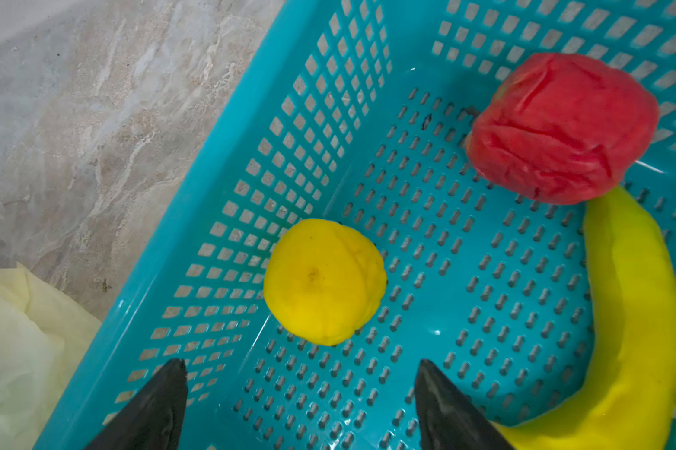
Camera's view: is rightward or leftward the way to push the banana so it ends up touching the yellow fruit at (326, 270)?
Leftward
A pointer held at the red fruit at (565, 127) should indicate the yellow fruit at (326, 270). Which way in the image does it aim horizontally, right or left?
Left
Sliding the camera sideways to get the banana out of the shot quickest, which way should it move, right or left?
Left
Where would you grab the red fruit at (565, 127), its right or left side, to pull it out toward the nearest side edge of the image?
Right
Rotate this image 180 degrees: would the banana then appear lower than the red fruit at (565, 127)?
No
